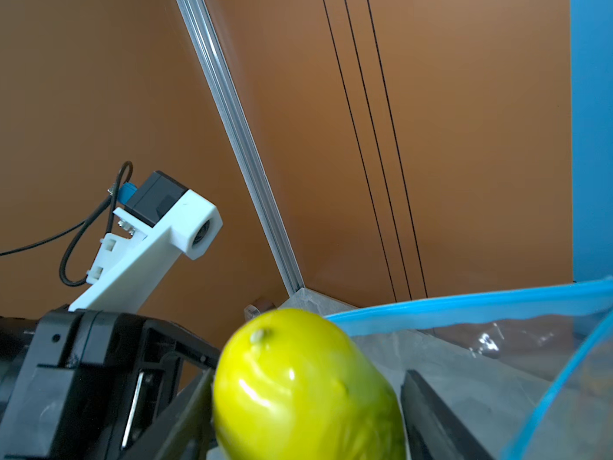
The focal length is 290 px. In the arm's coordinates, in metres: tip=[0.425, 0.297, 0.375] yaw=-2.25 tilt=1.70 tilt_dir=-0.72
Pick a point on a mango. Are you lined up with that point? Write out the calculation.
Mango: at (305, 407)
Going straight down, the gripper lands at: (310, 386)
Gap right in the image: about 0.003 m
Gap up in the image: about -0.018 m
Image right, in the arm's axes = (cos(yaw), sin(yaw)) = (cos(-2.25), sin(-2.25)) = (-0.628, -0.778)
Image up, in the arm's axes = (-sin(yaw), cos(yaw)) = (0.778, -0.628)
Move = gap right * image right + gap up * image up = 0.003 * (-0.628, -0.778) + (-0.018) * (0.778, -0.628) = (-0.016, 0.009) m
Target = tip + move = (0.425, 0.297) + (-0.016, 0.009) = (0.409, 0.306) m
Distance to move = sqrt((-0.016)^2 + 0.009^2) = 0.018 m
Lined up (within 0.02 m)? 0.018 < 0.02, so yes
